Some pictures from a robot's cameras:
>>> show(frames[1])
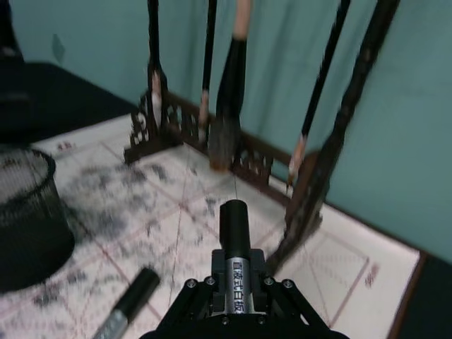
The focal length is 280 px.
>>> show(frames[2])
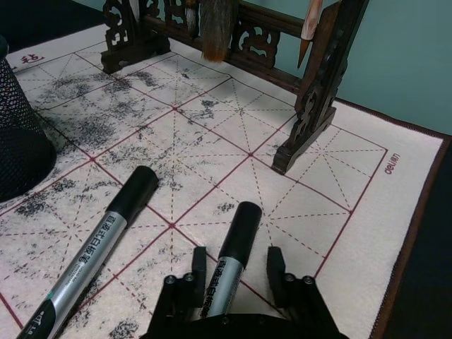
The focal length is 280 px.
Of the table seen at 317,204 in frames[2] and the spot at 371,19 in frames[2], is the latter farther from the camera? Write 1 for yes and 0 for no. 1
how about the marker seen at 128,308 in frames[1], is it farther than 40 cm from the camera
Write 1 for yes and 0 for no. 0
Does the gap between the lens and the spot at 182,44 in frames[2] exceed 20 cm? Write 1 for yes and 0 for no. 1
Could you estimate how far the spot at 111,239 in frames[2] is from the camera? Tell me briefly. Around 17.8 cm.
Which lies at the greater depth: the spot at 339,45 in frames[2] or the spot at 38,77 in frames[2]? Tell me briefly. It's the spot at 38,77 in frames[2].
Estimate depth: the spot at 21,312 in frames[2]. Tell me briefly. Somewhere near 15.7 cm.
